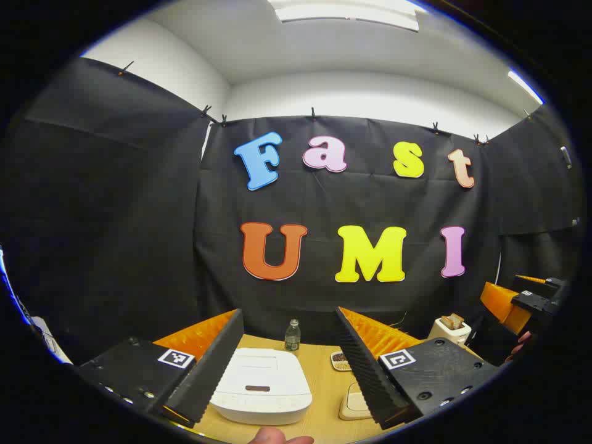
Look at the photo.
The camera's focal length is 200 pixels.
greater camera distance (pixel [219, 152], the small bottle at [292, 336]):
pixel [219, 152]
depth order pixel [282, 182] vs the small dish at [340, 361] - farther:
pixel [282, 182]
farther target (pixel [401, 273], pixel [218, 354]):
pixel [401, 273]
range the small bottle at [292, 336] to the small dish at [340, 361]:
22.8 cm
